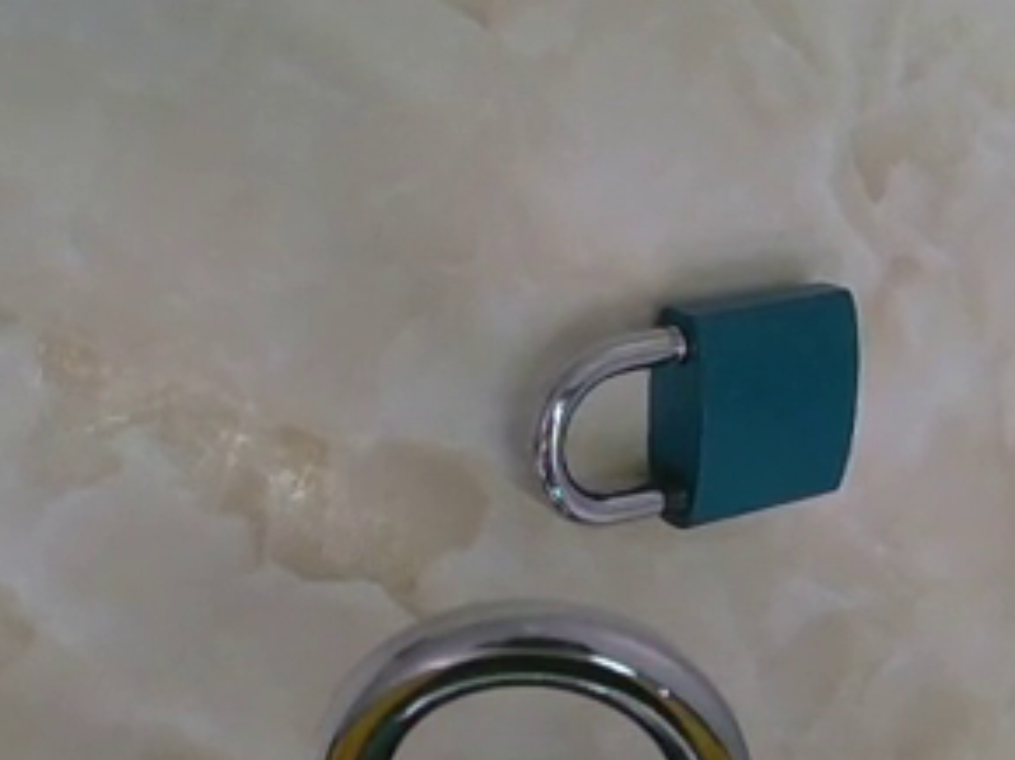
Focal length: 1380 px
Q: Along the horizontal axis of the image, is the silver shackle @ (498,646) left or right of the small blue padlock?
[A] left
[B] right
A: [A]
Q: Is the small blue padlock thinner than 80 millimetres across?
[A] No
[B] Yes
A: [B]
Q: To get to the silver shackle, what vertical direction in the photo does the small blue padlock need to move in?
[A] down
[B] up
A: [A]
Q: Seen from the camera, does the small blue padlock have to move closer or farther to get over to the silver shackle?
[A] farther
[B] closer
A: [B]
